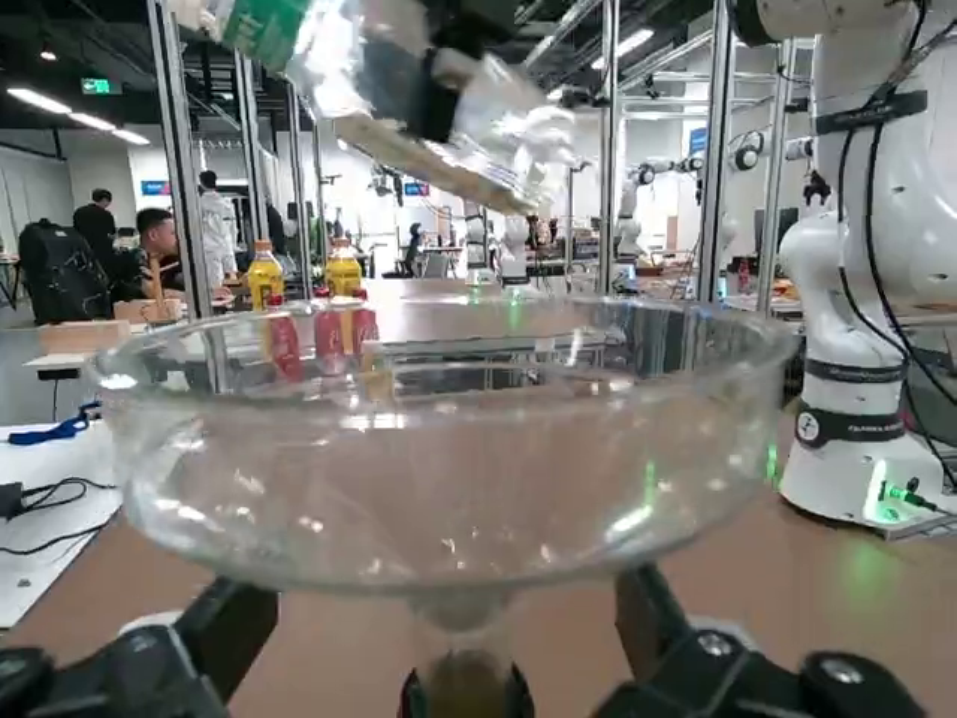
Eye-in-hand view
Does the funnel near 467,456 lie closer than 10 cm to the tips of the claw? yes
